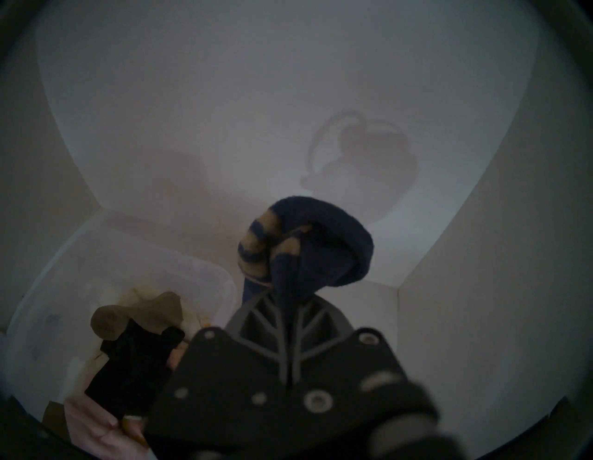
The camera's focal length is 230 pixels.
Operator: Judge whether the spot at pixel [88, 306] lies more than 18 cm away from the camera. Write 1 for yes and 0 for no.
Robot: 1
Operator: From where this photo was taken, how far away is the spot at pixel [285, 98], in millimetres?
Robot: About 299 mm
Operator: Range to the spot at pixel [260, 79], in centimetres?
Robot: About 28.9 cm
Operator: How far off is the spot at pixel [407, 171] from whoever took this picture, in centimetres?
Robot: About 32.7 cm
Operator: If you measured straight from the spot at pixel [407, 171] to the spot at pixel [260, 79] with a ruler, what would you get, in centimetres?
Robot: About 25.0 cm
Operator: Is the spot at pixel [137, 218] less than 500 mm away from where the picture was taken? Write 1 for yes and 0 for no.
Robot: 0
